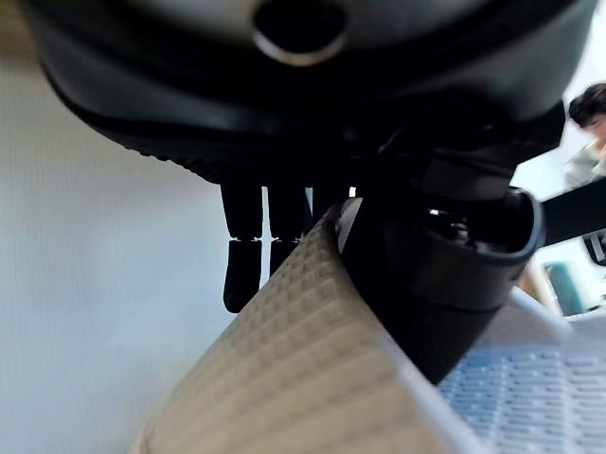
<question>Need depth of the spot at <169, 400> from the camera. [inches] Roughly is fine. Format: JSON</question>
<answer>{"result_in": 3}</answer>
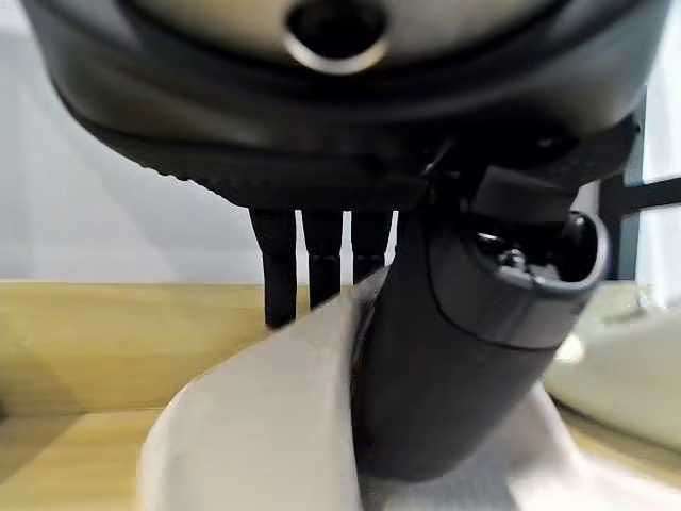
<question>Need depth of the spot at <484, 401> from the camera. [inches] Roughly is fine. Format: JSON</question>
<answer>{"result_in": 3}</answer>
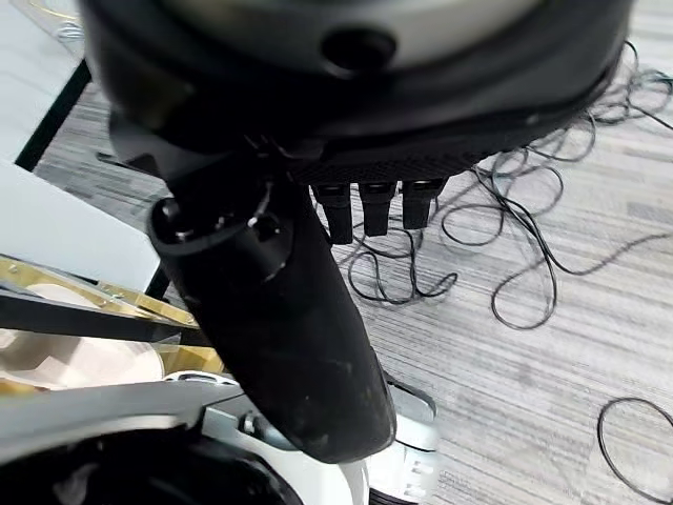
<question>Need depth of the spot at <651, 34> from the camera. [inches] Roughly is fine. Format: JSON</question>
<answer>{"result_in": 26}</answer>
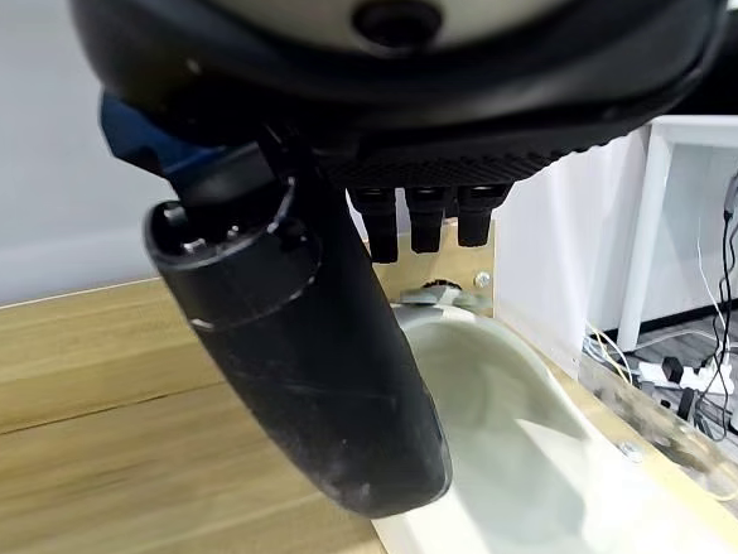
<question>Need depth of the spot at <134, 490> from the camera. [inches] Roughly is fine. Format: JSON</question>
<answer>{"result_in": 8}</answer>
